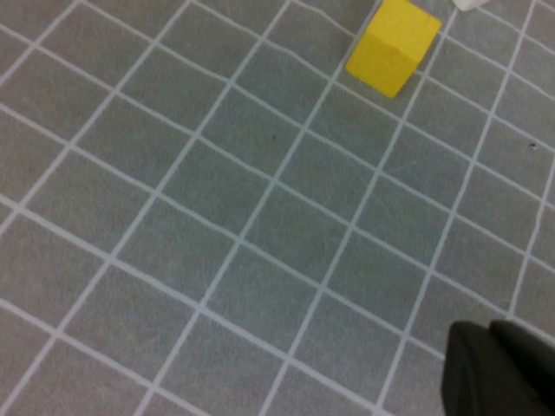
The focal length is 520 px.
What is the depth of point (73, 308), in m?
0.24
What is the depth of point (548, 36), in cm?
37.7
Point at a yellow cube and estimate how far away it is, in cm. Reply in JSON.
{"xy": [395, 41], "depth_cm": 29.4}
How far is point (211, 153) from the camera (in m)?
0.28
